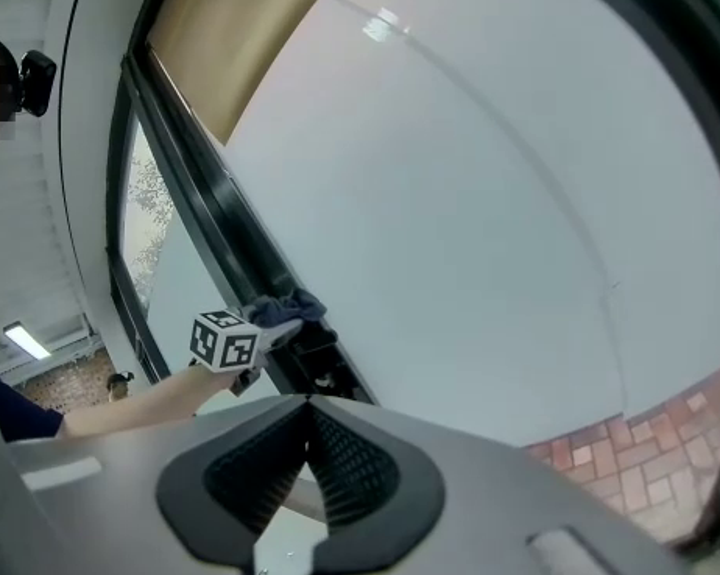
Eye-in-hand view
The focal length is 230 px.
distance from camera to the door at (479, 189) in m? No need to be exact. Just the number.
0.27
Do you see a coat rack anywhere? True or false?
False.
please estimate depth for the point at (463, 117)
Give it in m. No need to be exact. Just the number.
0.25
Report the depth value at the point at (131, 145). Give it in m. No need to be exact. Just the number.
0.77
